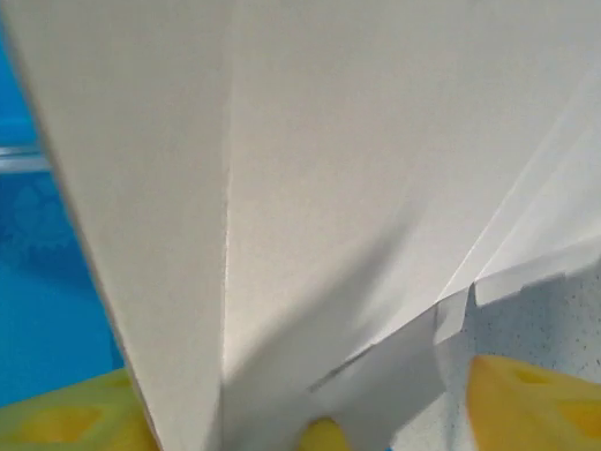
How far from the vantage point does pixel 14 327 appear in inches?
28.55

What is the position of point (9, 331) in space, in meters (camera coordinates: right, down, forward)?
(-0.453, 0.165, 0.721)

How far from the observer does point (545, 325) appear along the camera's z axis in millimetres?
400

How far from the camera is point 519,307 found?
0.427 m

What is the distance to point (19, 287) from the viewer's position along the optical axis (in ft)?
2.450

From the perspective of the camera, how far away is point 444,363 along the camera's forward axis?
559 mm

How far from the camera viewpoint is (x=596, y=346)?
1.158ft

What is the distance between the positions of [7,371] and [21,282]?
13.9 centimetres

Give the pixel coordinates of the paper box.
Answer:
[352,104]

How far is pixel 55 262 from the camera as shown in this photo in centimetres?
77.5

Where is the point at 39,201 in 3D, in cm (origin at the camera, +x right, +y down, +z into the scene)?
(-45.7, -4.3, 80.5)

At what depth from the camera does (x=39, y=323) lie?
0.736 metres
